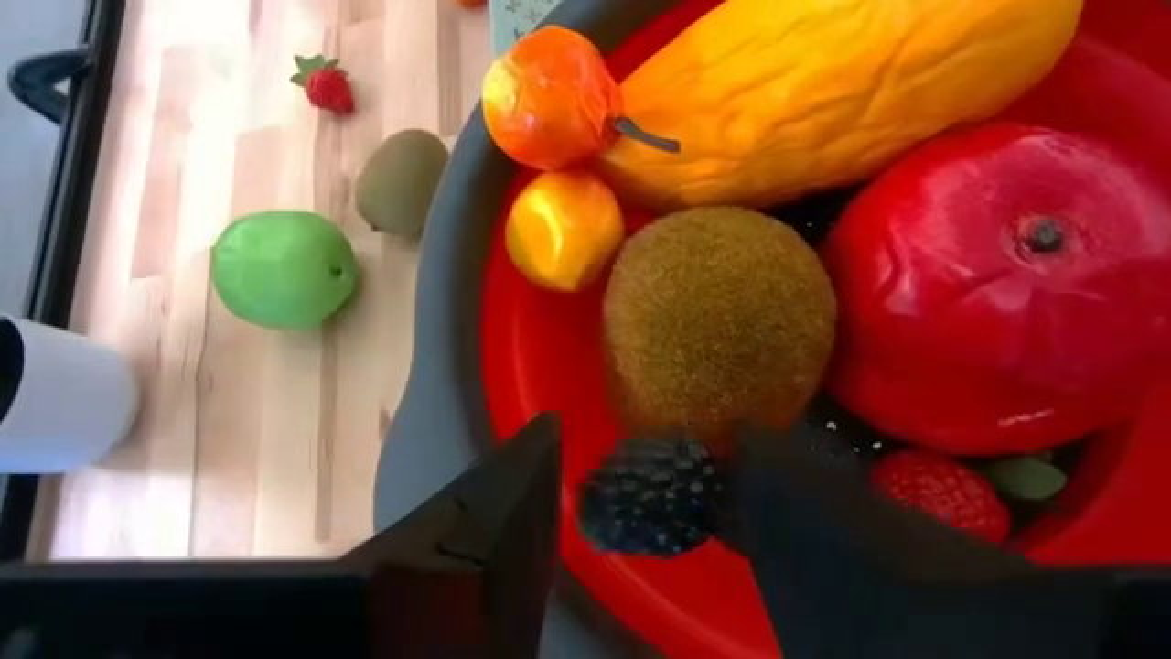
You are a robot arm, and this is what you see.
Along the camera's viewing axis, the kiwi is 12 cm out.
The distance from the camera to the dark berry is 10 cm.
The camera's distance to the red apple comes out to 12 cm.
